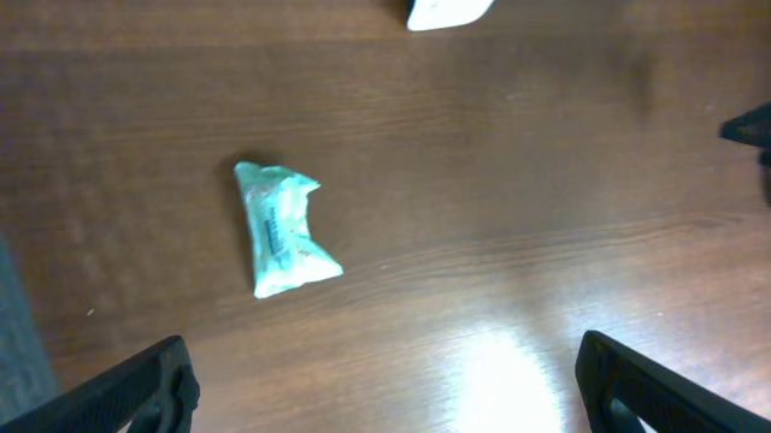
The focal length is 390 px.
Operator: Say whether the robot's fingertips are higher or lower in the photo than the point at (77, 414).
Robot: Higher
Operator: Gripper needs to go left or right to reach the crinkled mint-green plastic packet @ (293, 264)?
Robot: Left
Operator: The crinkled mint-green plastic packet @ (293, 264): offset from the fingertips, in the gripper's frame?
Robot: 0.084 m left, then 0.120 m down, then 0.226 m forward
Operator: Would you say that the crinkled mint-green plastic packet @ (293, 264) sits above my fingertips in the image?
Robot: Yes
